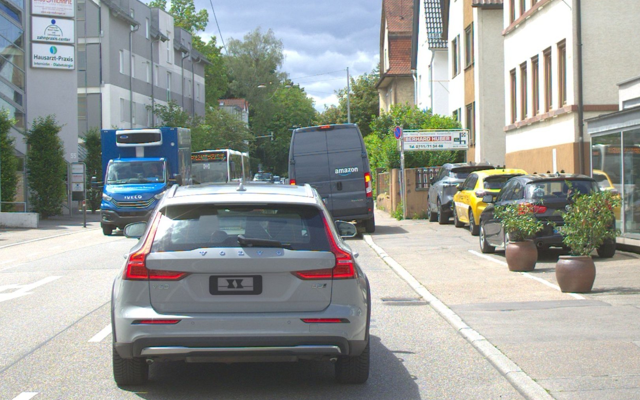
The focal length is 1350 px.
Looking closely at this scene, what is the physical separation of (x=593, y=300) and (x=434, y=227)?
18.6 meters

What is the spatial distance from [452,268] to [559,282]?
3558 mm

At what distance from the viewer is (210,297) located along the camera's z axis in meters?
8.90

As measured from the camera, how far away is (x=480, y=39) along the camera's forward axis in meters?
50.7

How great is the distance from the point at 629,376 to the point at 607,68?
848 inches

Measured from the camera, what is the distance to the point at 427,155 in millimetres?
48398

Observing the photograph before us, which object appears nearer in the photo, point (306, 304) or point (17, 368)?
point (306, 304)

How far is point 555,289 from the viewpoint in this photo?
17388 mm

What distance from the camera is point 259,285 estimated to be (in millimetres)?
8956

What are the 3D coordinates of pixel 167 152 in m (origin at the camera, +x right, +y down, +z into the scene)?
(-4.65, -1.44, 41.26)

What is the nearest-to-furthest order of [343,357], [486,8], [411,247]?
[343,357], [411,247], [486,8]

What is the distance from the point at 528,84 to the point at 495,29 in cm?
737

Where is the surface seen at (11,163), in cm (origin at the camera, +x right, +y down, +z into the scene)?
(-999, -117, 4376)

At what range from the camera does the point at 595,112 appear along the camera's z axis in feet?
101

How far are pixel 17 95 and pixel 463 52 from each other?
18091mm

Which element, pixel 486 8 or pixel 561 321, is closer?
pixel 561 321

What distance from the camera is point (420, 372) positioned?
1077 cm

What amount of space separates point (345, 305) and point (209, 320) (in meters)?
0.90

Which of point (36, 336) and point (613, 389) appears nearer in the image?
point (613, 389)

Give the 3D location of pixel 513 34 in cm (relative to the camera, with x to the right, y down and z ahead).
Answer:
(667, -567, 4670)

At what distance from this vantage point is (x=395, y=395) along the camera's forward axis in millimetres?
9506

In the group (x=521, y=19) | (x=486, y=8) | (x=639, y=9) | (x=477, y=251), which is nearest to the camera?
(x=477, y=251)

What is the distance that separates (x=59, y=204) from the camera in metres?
51.9
